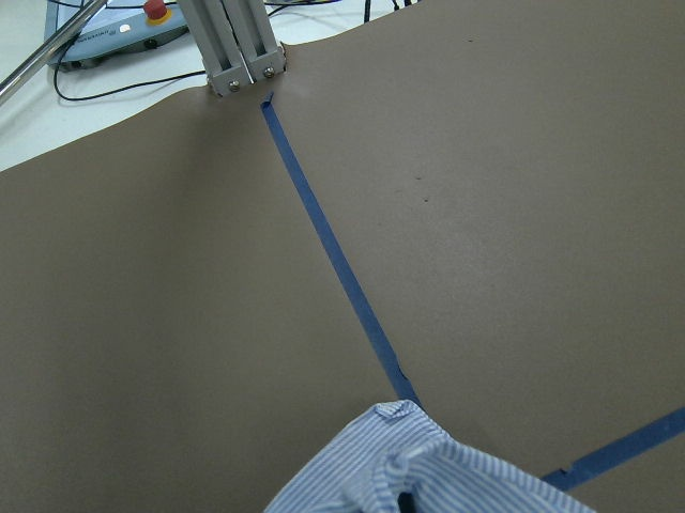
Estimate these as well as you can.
the spot at pixel [20, 280] camera range	37 cm
z offset the spot at pixel [548, 53] from the spot at pixel [581, 484]	16 cm
depth diff the spot at pixel [50, 67] - the spot at pixel [606, 48]	31 cm
the spot at pixel [370, 431] depth value	25 cm
